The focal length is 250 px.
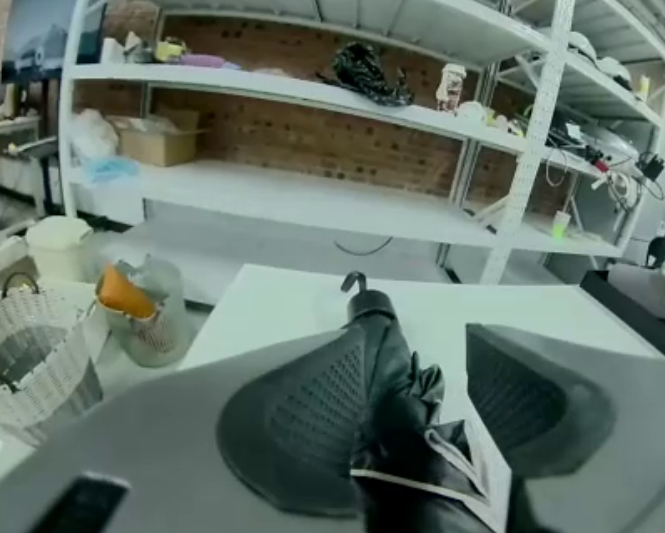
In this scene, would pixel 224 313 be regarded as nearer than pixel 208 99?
Yes

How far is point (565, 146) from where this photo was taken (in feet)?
2.23

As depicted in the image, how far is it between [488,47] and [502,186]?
929 millimetres

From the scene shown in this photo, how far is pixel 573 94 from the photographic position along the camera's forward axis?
734mm

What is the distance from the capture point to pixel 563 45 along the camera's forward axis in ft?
1.42

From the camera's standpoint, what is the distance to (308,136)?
1.29m

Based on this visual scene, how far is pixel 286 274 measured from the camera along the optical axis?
0.970ft

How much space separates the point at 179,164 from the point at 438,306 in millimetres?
1352

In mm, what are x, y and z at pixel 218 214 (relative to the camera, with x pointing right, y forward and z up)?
(-696, 1526, 284)

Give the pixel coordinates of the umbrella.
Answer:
(403, 441)

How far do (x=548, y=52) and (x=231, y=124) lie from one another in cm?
157.5

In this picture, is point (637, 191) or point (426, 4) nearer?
point (426, 4)

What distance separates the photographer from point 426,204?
1.20 meters

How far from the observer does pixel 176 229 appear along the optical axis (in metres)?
1.49

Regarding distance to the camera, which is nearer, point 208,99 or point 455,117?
point 455,117

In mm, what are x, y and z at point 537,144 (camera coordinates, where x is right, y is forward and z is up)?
(756, 663, 440)

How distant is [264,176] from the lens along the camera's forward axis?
124.1cm

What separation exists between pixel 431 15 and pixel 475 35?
212 millimetres
